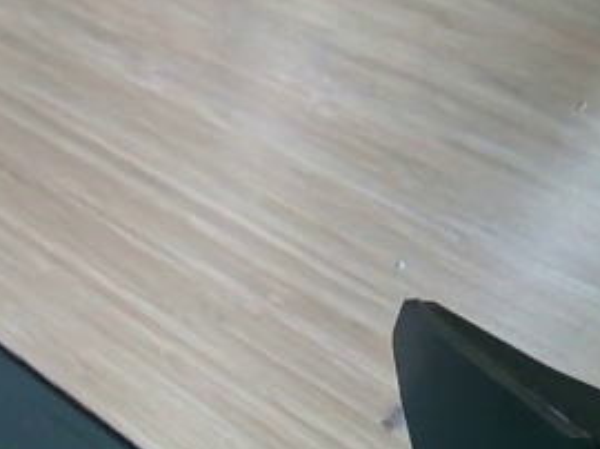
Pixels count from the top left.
1. The spot at 427,30 closer than 10 cm to the lens?
A. Yes B. No
B
2. Is the spot at 223,252 nearer the camera than the spot at 38,390 is?
A. No B. Yes
B
3. depth of the spot at 376,292
A. 33.2 cm B. 174.9 cm C. 57.8 cm D. 100.5 cm
A
4. Which one is less deep in the scene, the spot at 596,47 or the spot at 585,447?
A. the spot at 585,447 B. the spot at 596,47
A
